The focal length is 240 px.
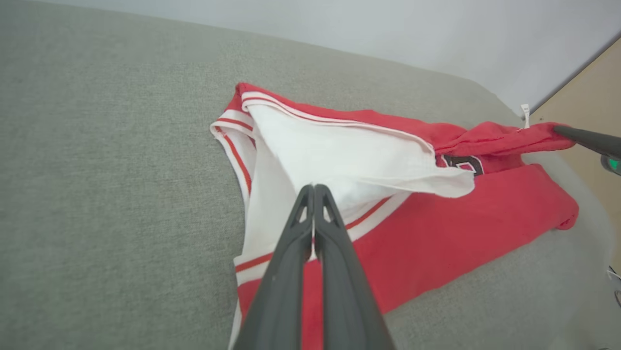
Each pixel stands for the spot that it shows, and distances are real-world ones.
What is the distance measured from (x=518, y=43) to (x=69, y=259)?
108.1 cm

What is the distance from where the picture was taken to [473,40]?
0.648 meters

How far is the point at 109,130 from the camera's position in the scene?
0.146 meters

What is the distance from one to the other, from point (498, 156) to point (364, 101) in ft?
0.562

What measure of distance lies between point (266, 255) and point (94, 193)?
0.100m

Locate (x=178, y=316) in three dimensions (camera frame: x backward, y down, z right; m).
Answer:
(-0.108, 0.062, -0.064)

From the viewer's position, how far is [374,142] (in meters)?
0.186

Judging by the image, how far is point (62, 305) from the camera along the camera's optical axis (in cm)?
9.5

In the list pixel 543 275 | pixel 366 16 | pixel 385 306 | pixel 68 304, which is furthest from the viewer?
pixel 366 16

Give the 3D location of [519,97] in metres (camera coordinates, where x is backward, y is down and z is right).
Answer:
(-0.956, -0.369, 0.862)

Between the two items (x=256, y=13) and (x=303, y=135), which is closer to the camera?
(x=303, y=135)

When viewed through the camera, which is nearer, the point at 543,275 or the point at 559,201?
the point at 543,275

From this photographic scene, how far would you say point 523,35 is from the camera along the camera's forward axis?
689mm

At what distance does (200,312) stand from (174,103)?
0.497 ft

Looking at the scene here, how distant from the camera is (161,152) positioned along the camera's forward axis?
0.492 feet

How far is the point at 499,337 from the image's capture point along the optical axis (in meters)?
0.169

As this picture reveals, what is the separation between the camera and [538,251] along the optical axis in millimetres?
249

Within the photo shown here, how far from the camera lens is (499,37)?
0.667 meters

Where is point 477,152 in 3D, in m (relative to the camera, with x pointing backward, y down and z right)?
(-0.253, -0.036, 0.178)

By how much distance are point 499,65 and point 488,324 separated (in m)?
0.917

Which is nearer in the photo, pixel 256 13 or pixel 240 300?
pixel 240 300

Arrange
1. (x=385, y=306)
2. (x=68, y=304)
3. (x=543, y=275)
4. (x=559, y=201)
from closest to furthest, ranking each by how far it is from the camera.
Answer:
1. (x=68, y=304)
2. (x=385, y=306)
3. (x=543, y=275)
4. (x=559, y=201)

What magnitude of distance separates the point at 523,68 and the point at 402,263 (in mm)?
1064
